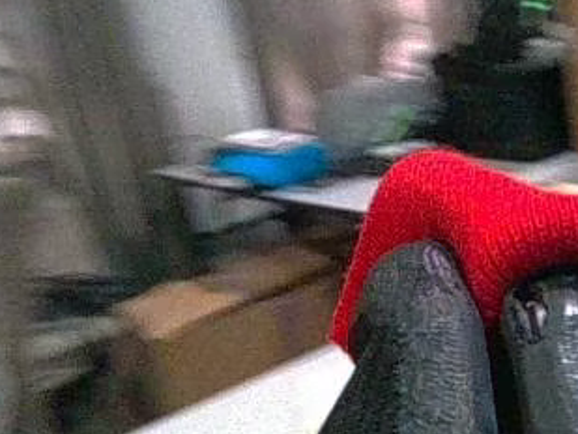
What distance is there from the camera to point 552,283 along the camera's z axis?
7.6 cm

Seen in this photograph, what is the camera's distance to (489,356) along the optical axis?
0.254ft

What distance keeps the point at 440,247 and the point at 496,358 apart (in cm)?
1.5

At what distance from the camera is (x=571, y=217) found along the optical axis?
77 millimetres

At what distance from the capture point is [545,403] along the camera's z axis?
0.06 meters

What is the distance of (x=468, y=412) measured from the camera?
63 millimetres

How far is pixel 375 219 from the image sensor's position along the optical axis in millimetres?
114

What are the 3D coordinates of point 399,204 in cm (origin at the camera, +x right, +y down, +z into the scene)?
(1.5, -0.2, 10.5)

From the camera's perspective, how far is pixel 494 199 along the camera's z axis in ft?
0.27

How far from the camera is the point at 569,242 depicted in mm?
76

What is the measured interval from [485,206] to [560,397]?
0.085 ft

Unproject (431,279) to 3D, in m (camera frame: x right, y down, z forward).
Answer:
(0.015, 0.007, 0.080)

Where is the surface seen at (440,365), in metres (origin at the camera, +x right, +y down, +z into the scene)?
(0.014, 0.013, 0.067)

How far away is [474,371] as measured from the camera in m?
0.07
